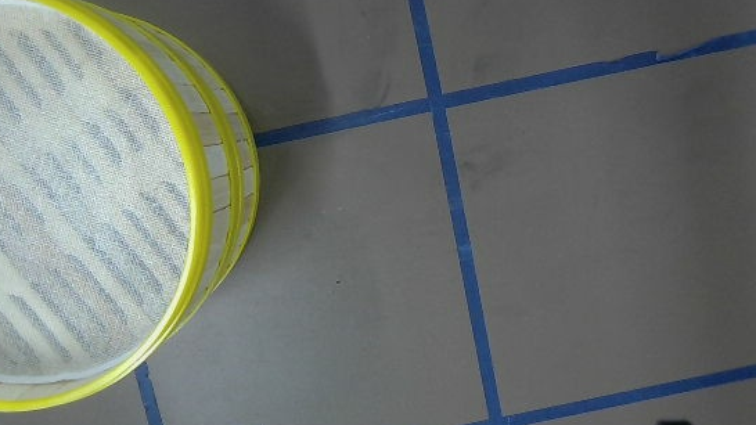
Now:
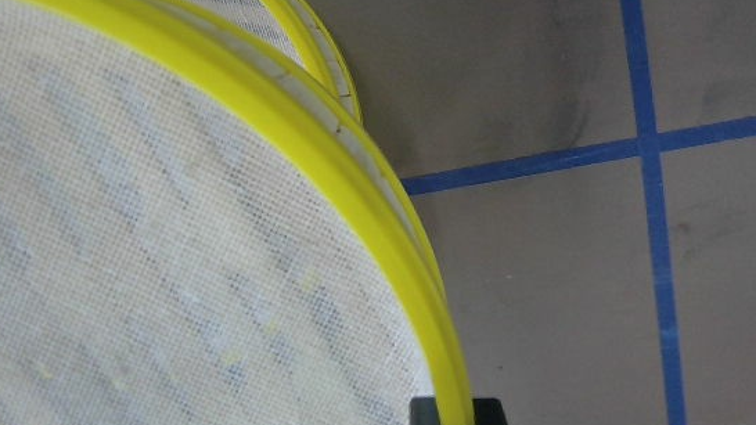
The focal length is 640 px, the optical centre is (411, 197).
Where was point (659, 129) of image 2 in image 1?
[443, 91]
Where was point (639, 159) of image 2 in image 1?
[430, 114]
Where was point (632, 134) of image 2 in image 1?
[423, 95]
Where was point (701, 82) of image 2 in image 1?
[471, 54]
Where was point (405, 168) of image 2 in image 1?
[254, 126]
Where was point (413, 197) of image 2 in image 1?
[262, 147]
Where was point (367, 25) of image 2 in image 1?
[219, 17]
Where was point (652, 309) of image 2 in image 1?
[450, 229]
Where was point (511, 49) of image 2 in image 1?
[329, 33]
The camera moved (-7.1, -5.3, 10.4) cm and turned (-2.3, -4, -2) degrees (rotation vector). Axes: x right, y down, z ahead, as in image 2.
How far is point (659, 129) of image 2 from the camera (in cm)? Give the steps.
Same point in image 1: (443, 91)
Lens distortion: small
Without the rotation = (443, 91) rotated by (2.3, 4, 2) degrees = (493, 66)
Shift in x = 493 - 659 = -166 px
Pixels from centre = 493 - 411 = 82 px
Depth = (focal length × move right - pixels from centre × move ahead) / shift = (640 × (-7.1) - 82 × 10.4) / (-166) = (-4544 - 852.8) / (-166) = -5396.8 / (-166) = 32.5 cm
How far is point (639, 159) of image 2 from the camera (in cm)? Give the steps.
Same point in image 1: (430, 114)
Lens distortion: small
Without the rotation = (430, 114) rotated by (2.3, 4, 2) degrees = (479, 89)
Shift in x = 479 - 639 = -160 px
Pixels from centre = 479 - 411 = 68 px
Depth = (focal length × move right - pixels from centre × move ahead) / shift = (640 × (-7.1) - 68 × 10.4) / (-160) = (-4544 - 707.2) / (-160) = -5251.2 / (-160) = 32.8 cm
